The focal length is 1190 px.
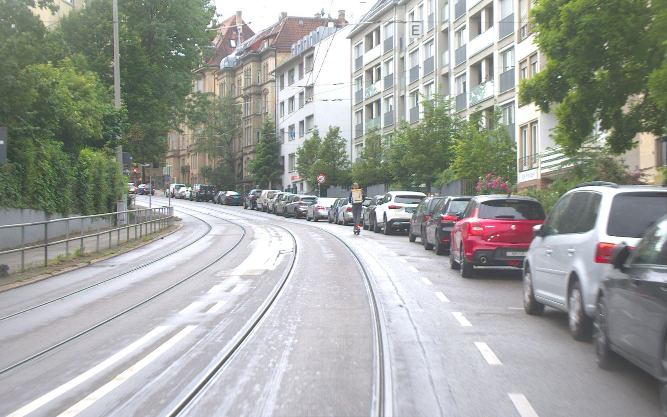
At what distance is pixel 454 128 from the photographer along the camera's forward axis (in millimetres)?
64660

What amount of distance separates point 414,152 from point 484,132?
29.6 feet

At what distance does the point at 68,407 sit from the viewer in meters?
8.51

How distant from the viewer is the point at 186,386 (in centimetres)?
938

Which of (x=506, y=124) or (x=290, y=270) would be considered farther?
(x=506, y=124)

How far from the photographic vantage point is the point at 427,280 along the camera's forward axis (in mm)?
20574

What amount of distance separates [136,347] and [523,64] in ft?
168

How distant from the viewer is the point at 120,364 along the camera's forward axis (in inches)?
422

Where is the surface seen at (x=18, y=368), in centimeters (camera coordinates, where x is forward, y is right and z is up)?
(1049, -276, -144)

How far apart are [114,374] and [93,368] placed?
49 cm

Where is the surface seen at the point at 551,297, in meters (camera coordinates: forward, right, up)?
(14.13, 2.62, -1.10)

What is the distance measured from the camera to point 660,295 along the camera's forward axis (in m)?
8.28

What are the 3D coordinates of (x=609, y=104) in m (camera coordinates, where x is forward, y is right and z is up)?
(22.97, 5.37, 1.91)

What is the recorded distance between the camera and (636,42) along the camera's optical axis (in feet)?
71.1

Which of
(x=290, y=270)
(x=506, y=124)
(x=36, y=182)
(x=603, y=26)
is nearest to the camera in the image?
(x=603, y=26)

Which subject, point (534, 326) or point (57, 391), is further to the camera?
point (534, 326)

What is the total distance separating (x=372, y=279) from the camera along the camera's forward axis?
2022 centimetres

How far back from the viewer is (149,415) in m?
8.22

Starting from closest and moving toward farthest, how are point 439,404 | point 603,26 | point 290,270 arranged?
1. point 439,404
2. point 603,26
3. point 290,270

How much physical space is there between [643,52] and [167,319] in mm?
12951

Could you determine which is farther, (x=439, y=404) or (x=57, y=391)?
(x=57, y=391)

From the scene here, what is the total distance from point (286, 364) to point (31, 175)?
2322 centimetres

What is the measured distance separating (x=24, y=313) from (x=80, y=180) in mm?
22867
